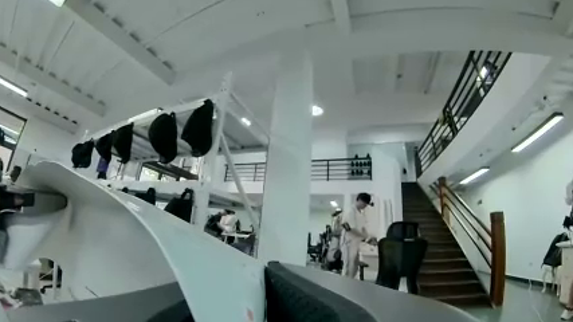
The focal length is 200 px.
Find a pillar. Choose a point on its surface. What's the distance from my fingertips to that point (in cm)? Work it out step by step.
Where the fingertips would meet: pixel (259, 259), depth ≈ 10.7 cm
Pillar: pixel (285, 222), depth ≈ 107.4 cm
Ahead = object depth − fingertip depth = 107.4 − 10.7 = 96.7 cm
Right of the fingertips ≈ 7.8 cm
Down from the fingertips ≈ 26.2 cm
Distance = √(ahead² + right² + down²) = √(96.7² + 7.8² + 26.2²) = 100.5 cm
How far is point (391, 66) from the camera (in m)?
4.848
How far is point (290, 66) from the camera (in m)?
1.432
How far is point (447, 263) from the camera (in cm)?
244.2
